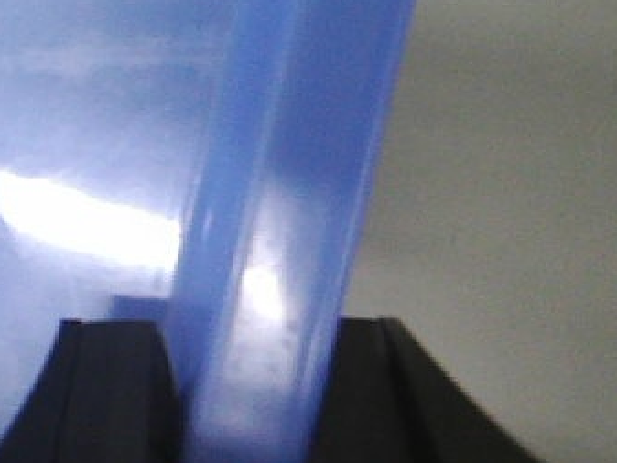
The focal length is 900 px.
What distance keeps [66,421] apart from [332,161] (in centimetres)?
3.7

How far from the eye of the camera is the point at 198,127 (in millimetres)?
159

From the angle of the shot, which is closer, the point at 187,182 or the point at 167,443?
the point at 167,443

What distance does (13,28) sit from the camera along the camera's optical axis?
157 mm

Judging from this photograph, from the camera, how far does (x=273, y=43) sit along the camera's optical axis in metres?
0.128

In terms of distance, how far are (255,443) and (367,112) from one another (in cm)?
3.6

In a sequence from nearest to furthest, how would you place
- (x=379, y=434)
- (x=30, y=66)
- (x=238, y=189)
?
1. (x=379, y=434)
2. (x=238, y=189)
3. (x=30, y=66)

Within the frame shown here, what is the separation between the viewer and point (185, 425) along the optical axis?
0.327 feet

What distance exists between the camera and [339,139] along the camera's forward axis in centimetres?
9.7

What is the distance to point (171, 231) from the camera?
16.0cm

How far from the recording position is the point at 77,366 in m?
0.096

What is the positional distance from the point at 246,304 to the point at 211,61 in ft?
0.244

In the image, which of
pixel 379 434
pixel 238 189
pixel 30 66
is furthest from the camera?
pixel 30 66

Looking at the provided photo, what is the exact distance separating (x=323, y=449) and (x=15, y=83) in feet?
0.328

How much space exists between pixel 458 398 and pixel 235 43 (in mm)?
87

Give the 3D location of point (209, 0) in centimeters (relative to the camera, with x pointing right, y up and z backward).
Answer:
(-1.7, 4.1, -15.7)

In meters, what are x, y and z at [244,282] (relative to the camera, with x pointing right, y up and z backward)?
(-0.007, -0.006, -0.098)

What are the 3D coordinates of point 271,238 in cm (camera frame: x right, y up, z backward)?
(-0.4, -0.1, -9.7)

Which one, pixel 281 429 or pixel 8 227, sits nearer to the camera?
pixel 281 429

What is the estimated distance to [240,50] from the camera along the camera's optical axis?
0.156 meters

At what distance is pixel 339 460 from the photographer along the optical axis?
3.38 inches
